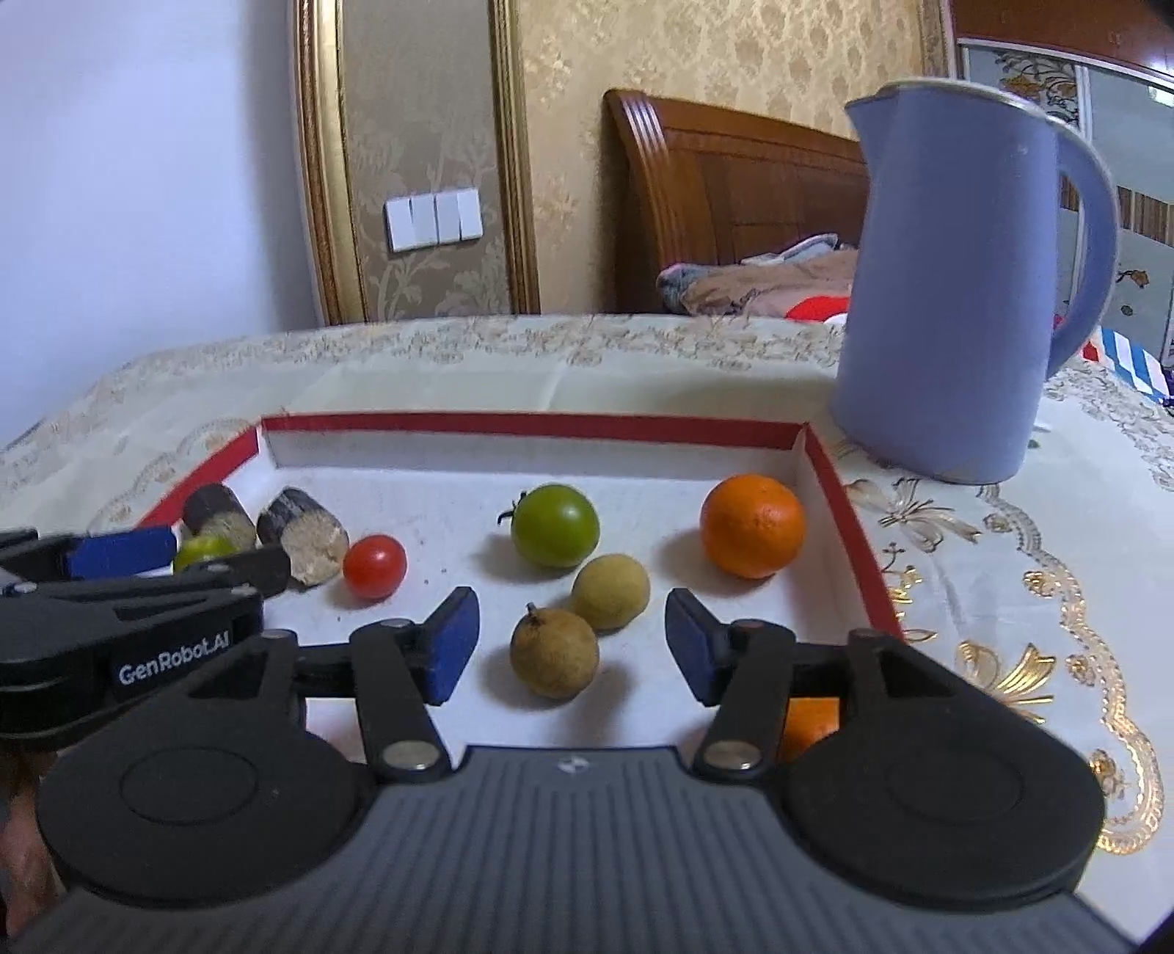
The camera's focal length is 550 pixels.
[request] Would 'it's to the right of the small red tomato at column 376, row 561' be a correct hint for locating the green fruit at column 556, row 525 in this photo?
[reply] yes
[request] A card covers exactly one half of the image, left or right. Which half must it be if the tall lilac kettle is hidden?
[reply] right
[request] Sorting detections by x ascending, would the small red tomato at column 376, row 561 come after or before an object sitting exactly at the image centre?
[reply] before
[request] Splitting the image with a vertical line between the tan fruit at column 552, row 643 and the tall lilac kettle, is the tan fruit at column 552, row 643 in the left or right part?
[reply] left
